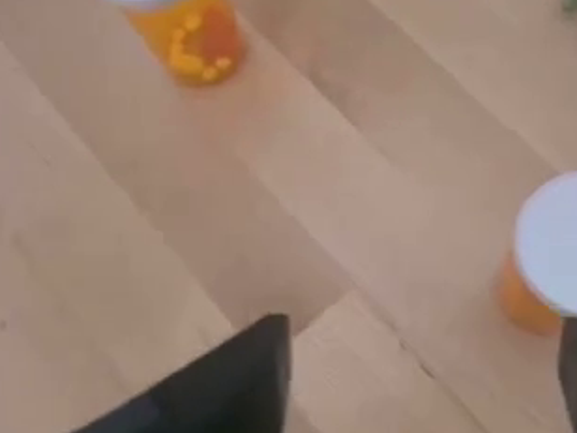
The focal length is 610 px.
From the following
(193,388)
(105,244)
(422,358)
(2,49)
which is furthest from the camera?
(2,49)

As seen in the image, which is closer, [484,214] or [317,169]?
[484,214]

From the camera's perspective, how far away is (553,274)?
0.163 metres

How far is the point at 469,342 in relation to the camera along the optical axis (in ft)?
0.721

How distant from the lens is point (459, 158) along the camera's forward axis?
248 mm

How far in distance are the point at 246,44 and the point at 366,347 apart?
0.151 meters

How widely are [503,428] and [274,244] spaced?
0.113 metres

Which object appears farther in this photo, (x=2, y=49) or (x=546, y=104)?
(x=2, y=49)

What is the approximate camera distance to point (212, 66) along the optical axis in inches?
10.81

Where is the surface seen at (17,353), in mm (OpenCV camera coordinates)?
(-108, 56, 255)

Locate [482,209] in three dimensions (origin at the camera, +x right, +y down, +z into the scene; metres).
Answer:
(0.079, -0.003, 0.238)

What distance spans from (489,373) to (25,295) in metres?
0.191

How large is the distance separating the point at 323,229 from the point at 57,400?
12.4 centimetres

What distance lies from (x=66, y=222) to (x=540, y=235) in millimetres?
197

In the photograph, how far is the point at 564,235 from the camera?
0.166 meters

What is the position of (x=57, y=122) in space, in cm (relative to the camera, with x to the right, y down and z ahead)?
(-10.4, -4.2, 29.2)

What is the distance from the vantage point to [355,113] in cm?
26.4

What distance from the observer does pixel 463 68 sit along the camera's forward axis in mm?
262

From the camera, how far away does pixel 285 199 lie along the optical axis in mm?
256

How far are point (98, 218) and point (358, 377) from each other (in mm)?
131

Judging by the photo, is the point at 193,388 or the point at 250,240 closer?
the point at 193,388

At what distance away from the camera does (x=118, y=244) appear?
26.3 cm

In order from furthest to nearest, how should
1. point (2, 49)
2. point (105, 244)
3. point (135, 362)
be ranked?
point (2, 49), point (105, 244), point (135, 362)
